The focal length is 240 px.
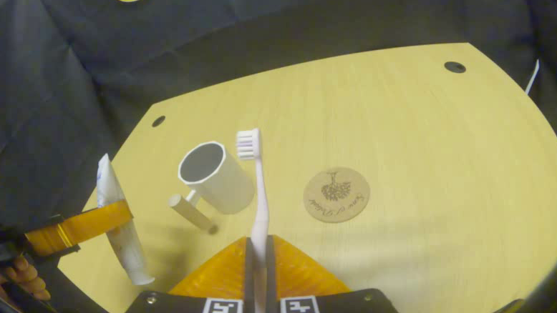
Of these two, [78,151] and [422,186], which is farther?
[78,151]

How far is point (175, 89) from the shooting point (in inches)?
31.09

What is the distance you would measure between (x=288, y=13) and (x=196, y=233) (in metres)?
0.60

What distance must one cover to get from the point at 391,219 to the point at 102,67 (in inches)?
44.30

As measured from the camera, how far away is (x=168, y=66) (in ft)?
2.29

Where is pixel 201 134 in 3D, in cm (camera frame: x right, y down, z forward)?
(-17.4, -5.5, 50.0)

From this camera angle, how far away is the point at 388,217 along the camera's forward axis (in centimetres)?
24.1

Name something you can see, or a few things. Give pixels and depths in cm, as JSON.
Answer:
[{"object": "round coaster", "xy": [336, 194], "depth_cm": 28.5}, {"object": "white cup", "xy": [216, 176], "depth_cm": 25.0}, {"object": "toothbrush", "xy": [263, 216], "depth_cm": 14.5}]

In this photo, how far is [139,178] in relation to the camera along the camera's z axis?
0.45 metres

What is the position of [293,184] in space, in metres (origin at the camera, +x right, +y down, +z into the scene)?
(0.021, 0.045, 0.322)

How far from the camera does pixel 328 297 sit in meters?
0.07

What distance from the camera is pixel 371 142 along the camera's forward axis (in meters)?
0.33

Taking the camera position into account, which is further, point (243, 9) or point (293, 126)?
point (243, 9)

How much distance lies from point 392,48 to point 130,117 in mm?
1074

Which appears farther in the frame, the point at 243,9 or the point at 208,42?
the point at 208,42

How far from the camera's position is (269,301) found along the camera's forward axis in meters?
0.08

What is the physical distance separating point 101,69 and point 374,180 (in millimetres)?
1092

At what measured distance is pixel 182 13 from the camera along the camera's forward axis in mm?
532
